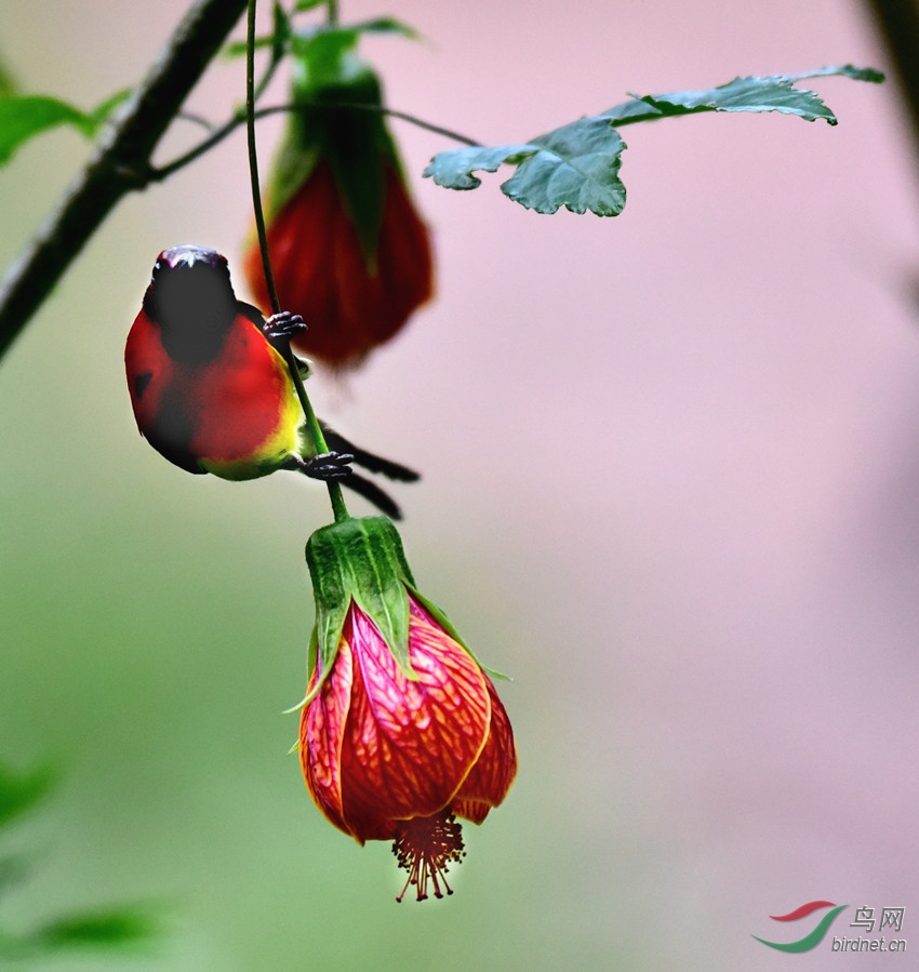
**Question:** Along whichever side is longest, how long is the red bell-shaped flower at (397, 709) in centimeters?
**Answer:** roughly 6.2 cm

**Question:** Verify: width of the red bell-shaped flower at (397, 709) > 2 cm?
**Answer:** yes

**Question:** Give your best guess for how wide the bird at (230, 384) is. In centimeters, please.
**Answer:** roughly 2.7 cm

**Question:** Find the depth of the bird at (230, 384). In centimeters, please.
**Answer:** roughly 22.8 cm

